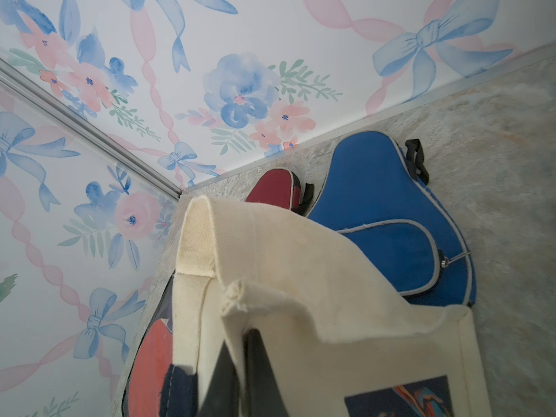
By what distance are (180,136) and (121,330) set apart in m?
0.460

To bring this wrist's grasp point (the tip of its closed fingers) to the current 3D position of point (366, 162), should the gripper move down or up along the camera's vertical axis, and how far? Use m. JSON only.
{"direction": "up", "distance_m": 0.116}

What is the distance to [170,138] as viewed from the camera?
0.526 metres

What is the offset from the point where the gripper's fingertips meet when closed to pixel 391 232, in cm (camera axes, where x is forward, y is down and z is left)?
(19.8, -2.4, -14.2)

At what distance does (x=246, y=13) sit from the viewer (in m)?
0.326

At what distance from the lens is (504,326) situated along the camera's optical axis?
245 mm

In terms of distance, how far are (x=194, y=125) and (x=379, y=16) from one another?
36.1 centimetres

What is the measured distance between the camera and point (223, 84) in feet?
1.354

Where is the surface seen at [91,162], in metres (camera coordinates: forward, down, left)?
(0.530, -0.106, 0.463)

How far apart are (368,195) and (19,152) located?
0.662 metres

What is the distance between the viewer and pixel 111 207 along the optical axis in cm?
55.4

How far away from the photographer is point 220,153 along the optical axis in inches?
21.59

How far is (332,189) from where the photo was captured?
374 mm

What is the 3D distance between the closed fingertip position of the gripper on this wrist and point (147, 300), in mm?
625

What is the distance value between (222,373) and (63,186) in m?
0.625

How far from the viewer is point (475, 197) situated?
30.8cm

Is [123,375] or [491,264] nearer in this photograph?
[491,264]

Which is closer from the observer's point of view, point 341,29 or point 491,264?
point 491,264

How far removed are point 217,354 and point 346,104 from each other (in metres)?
0.429

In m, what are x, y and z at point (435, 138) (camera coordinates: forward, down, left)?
(0.375, -0.097, -0.228)

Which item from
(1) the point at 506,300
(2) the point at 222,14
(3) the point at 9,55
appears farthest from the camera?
(3) the point at 9,55

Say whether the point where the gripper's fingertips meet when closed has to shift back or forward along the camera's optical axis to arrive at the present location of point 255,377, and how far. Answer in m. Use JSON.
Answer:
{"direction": "back", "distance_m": 0.026}

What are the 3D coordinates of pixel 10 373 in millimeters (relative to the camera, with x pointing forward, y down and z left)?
(366, 277, 481)

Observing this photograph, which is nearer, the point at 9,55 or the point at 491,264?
the point at 491,264

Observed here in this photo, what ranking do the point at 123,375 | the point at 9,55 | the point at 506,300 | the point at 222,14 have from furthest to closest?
the point at 123,375 → the point at 9,55 → the point at 222,14 → the point at 506,300

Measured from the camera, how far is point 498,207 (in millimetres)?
293

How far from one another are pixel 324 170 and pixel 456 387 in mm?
324
